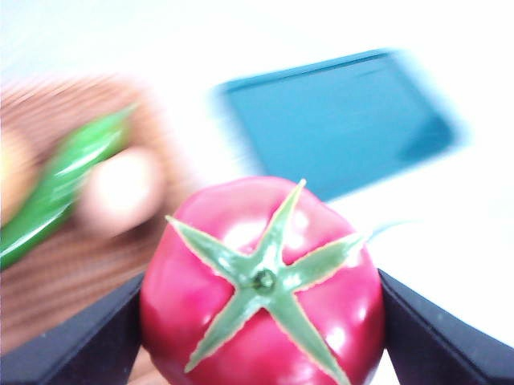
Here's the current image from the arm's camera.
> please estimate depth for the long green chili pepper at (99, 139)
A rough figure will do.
About 279 millimetres.
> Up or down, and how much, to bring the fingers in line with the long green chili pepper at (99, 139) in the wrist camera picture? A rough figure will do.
Up by 11 millimetres.
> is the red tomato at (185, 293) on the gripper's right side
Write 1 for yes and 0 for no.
0
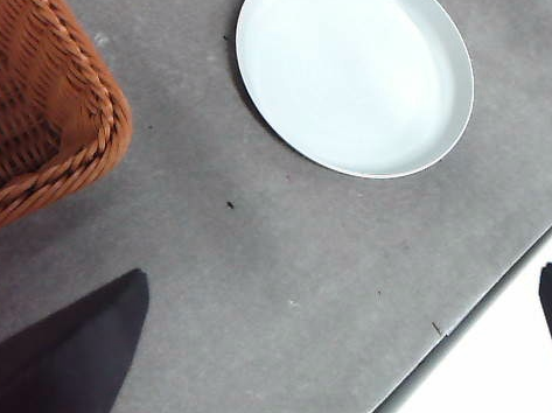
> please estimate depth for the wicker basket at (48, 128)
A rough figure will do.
About 309 millimetres.
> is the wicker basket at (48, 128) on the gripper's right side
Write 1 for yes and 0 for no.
0
